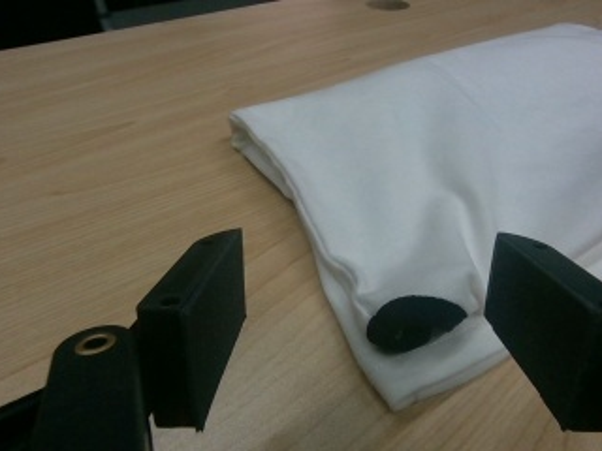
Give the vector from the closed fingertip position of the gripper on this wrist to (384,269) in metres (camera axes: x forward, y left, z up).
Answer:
(0.045, -0.016, -0.010)

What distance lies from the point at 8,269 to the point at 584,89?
334 millimetres

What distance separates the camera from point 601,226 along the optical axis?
171 millimetres

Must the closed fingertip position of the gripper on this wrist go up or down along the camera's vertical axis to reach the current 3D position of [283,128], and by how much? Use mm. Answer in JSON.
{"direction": "up", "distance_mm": 58}

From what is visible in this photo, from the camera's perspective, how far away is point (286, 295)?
0.158 m

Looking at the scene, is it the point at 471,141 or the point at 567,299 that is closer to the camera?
the point at 567,299

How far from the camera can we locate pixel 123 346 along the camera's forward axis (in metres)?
0.066

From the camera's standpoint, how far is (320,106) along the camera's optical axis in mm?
222

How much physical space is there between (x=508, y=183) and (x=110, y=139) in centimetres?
22.2

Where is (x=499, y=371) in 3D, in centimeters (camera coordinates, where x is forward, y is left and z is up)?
(13.0, -6.6, -4.8)

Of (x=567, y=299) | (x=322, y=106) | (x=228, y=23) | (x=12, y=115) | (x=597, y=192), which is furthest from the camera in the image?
(x=228, y=23)

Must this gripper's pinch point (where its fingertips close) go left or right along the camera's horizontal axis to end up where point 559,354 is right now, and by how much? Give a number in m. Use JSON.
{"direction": "right", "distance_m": 0.030}

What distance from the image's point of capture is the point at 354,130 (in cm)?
20.8

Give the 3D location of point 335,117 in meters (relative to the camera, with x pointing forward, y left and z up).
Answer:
(0.216, -0.019, 0.057)

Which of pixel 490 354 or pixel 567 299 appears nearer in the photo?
pixel 567 299

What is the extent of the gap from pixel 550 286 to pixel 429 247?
0.087m

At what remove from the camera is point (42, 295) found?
0.536 ft

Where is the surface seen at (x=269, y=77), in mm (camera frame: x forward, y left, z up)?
(309, 23, 111)

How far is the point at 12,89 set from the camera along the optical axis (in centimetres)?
30.8

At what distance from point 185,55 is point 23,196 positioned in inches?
7.64

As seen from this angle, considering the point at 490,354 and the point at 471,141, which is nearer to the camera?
the point at 490,354

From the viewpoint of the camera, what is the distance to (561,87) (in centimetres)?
25.1

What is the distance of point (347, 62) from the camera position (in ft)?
1.079

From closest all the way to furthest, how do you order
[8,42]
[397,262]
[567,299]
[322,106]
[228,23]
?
1. [567,299]
2. [397,262]
3. [322,106]
4. [228,23]
5. [8,42]

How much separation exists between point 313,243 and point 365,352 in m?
0.051

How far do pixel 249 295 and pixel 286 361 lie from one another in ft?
0.105

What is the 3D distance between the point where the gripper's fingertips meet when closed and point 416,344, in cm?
4.1
